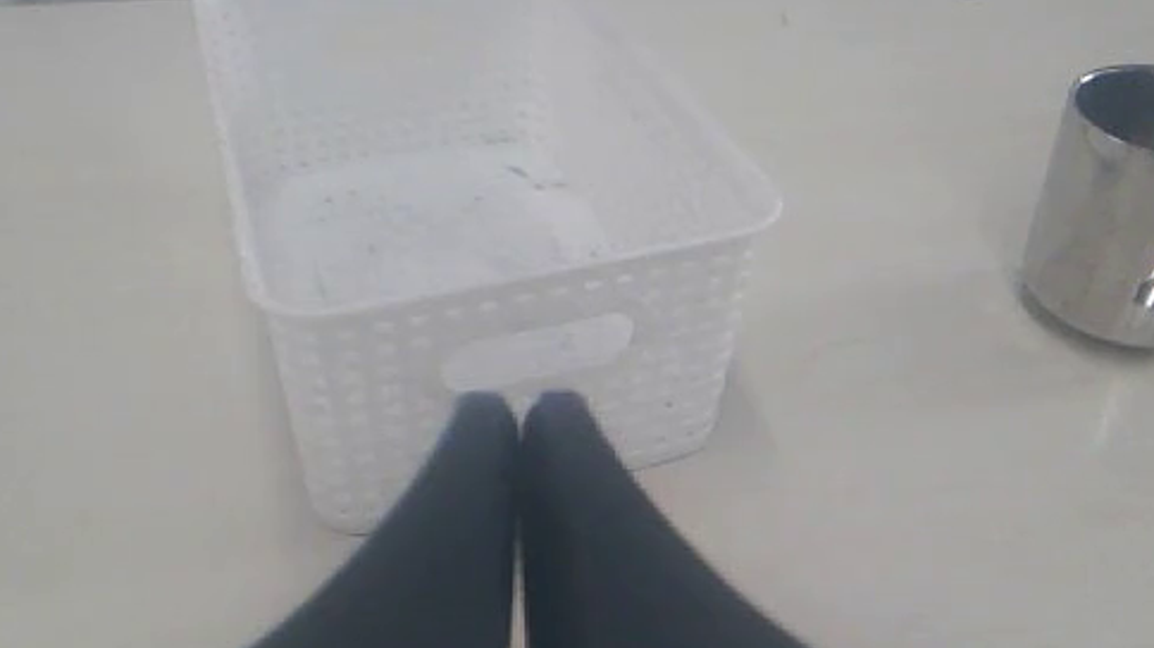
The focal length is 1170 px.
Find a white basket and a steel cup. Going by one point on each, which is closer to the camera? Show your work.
White basket: at (482, 208), depth ~ 48.2 cm
Steel cup: at (1152, 208), depth ~ 37.2 cm
Comparison: 37.2 < 48.2
Closer: steel cup
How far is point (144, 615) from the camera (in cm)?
32.2
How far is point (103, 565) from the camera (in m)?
0.335
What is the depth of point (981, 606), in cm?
32.2
